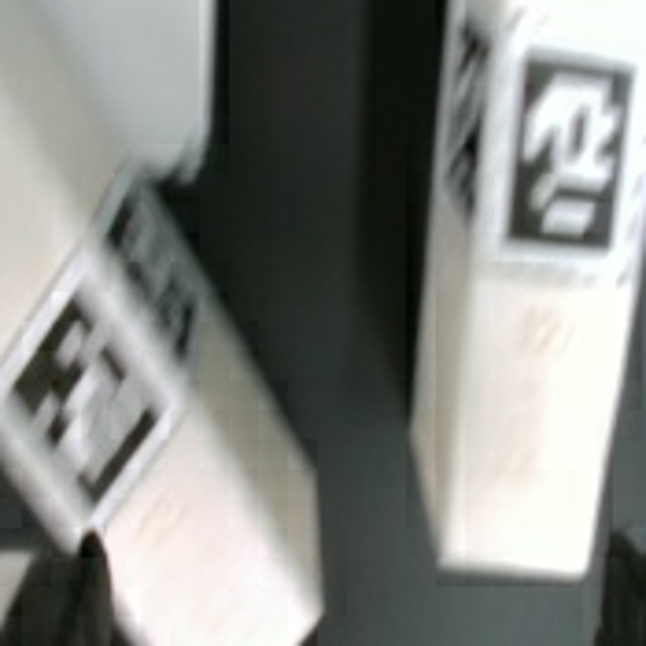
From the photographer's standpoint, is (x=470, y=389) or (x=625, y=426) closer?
(x=470, y=389)

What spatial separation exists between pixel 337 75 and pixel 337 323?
0.111ft

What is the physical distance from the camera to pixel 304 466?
148 millimetres

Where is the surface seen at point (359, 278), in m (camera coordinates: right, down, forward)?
(0.009, -0.006, 0.140)

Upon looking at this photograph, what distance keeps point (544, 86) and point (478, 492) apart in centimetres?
4.6

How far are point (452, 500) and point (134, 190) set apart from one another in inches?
3.00

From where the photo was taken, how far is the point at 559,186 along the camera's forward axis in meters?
0.104

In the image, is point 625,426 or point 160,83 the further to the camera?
point 625,426

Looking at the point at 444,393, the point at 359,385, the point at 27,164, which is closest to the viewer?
the point at 27,164

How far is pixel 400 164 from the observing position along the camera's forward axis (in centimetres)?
13.4

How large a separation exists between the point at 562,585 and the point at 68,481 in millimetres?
129

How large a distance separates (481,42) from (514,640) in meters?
0.105

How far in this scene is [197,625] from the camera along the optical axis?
12.1 cm

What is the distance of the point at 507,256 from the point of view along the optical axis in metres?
0.107

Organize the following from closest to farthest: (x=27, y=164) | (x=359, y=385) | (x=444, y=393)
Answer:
(x=27, y=164)
(x=444, y=393)
(x=359, y=385)

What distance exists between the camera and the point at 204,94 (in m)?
0.127

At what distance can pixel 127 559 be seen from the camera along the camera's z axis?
4.60 inches

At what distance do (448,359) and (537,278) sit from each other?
0.021 metres

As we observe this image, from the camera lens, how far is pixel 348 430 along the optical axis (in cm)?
14.9

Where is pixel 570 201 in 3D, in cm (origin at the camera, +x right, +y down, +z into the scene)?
(4.4, -1.2, 10.5)

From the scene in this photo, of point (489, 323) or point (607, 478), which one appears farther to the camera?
point (607, 478)

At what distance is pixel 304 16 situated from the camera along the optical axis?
12.5 cm

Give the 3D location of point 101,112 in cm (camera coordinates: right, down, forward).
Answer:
(-4.8, -2.6, 12.6)
